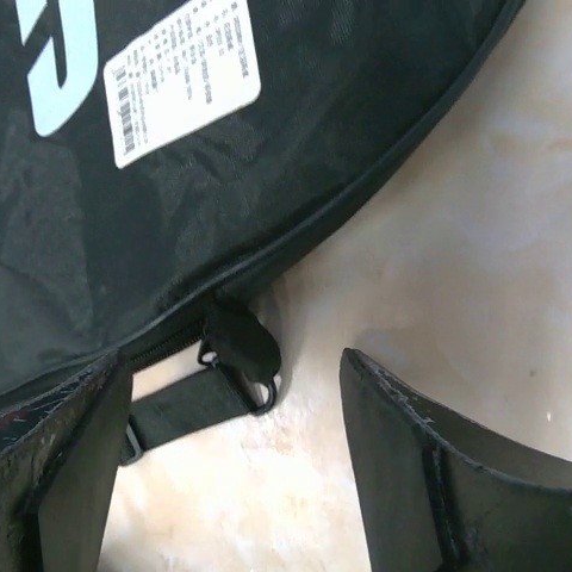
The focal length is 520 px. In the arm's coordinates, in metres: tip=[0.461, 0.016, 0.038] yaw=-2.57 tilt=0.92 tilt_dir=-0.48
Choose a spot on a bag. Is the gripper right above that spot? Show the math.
Bag: at (93, 157)
Going straight down, the gripper lands at: (251, 355)
Offset right in the picture ~ -0.057 m
Offset up in the picture ~ 0.061 m
Picture right, in the arm's axes = (cos(yaw), sin(yaw)) = (cos(-2.57), sin(-2.57)) = (-0.841, -0.541)
Picture up, in the arm's axes = (-sin(yaw), cos(yaw)) = (0.541, -0.841)
Move = offset right * picture right + offset up * picture up = -0.057 * (-0.841, -0.541) + 0.061 * (0.541, -0.841) = (0.081, -0.020) m
New position = tip + move = (0.461, 0.016) + (0.081, -0.020) = (0.542, -0.004) m
Distance to move = sqrt(0.081**2 + (-0.020)**2) = 0.083 m
Lined up (within 0.02 m)? 0.083 >= 0.02, so no
